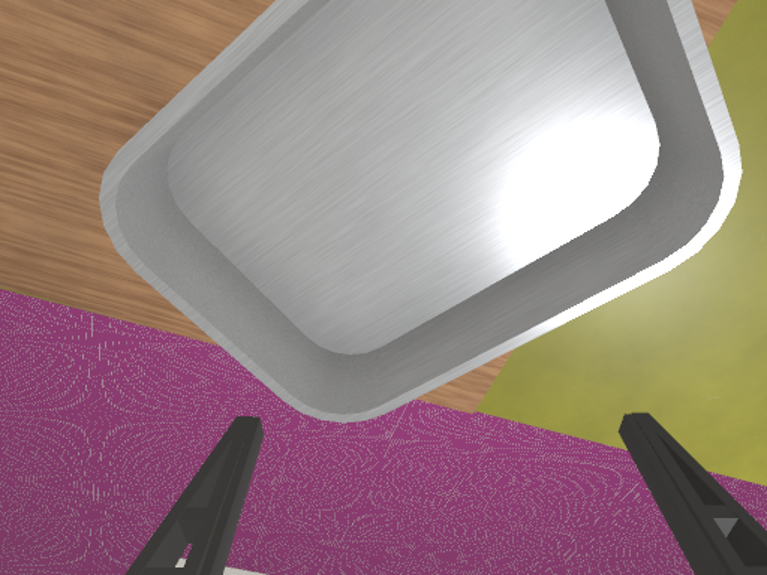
Input: In the wrist camera image, what side-to-side and up-down translation aligns the tool tip with the point at x=241, y=110 (cm)? Return JSON. Positive means left and down.
Output: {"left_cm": 9.2, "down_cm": -3.6}
Input: How far must you still advance to be level with the bin at pixel x=423, y=184 (cm)? Return JSON.
Output: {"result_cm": 18.5}
Input: Give me the fingertip distance to the point at x=185, y=104. In cm, please. Return JSON.
Output: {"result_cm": 16.8}
Input: Would the gripper still be short of the point at x=241, y=110 after advancing 30 centimetres in the direction it points? Return JSON.
Output: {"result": false}
